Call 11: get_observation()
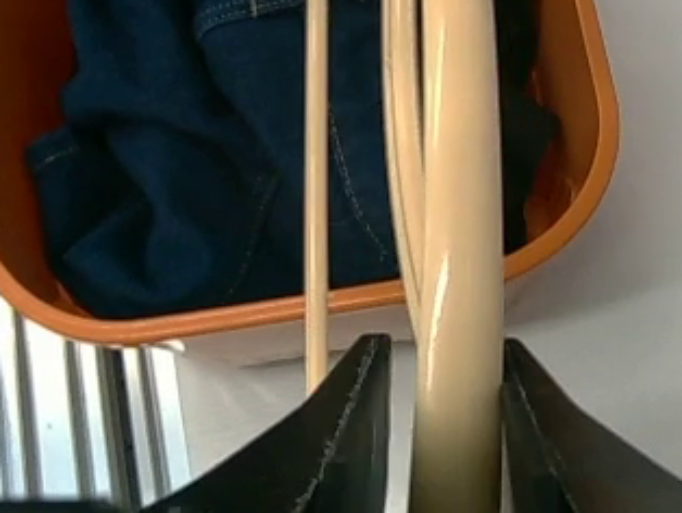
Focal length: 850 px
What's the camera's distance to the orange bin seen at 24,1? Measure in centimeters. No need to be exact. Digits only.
44
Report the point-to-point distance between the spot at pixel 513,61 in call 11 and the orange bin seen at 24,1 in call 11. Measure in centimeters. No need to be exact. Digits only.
25
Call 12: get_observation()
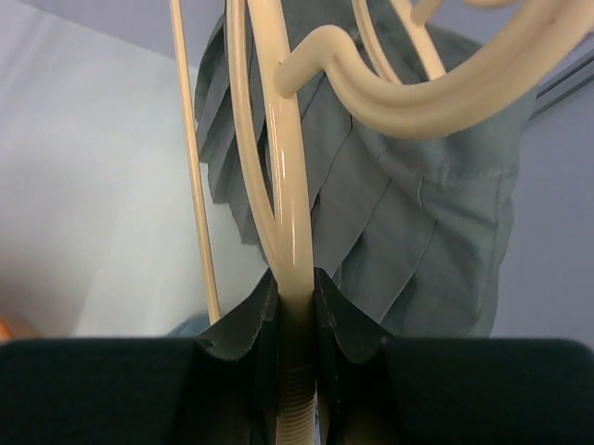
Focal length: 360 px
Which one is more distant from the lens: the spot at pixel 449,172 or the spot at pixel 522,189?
spot at pixel 522,189
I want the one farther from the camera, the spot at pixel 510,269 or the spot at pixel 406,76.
spot at pixel 510,269
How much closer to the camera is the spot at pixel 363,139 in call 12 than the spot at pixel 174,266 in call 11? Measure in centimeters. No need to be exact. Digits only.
14
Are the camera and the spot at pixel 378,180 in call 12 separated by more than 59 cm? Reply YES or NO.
NO
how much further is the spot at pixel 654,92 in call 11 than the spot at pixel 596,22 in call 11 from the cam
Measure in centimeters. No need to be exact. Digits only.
16
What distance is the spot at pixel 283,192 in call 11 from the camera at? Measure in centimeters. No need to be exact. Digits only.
38
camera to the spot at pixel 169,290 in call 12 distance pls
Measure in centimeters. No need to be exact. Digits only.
52
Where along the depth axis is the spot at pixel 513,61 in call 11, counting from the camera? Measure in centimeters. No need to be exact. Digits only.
45
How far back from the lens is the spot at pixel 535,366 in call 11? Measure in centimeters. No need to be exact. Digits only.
12
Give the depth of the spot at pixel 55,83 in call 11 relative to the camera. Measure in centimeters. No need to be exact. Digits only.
44
